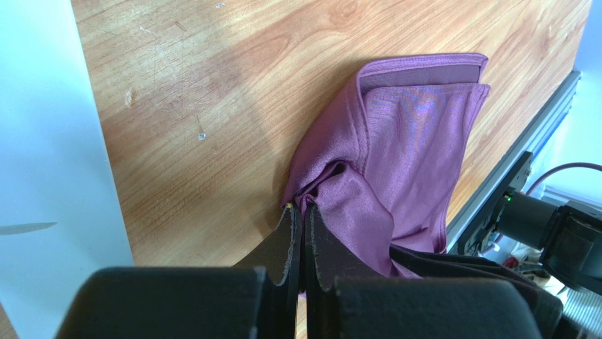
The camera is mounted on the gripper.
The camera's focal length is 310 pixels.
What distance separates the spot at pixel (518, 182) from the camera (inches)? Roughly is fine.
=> 18 inches, roughly.
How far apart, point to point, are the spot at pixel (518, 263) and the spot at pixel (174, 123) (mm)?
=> I'd say 778 millimetres.
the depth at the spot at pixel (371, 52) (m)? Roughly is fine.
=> Roughly 0.16 metres from the viewpoint.
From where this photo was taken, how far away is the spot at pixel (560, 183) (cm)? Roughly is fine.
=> It's 67 centimetres away.
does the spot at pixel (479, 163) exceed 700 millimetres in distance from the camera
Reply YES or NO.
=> NO
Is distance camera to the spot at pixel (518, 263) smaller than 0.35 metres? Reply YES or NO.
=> NO
